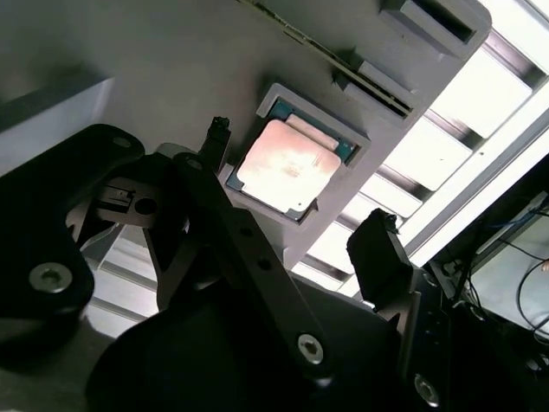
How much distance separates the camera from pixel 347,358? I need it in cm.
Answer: It's roughly 7.2 centimetres from the lens.
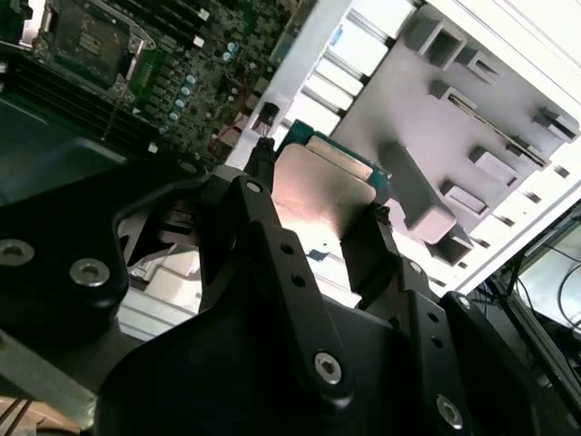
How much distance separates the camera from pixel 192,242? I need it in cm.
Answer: It's roughly 10.6 centimetres from the lens.
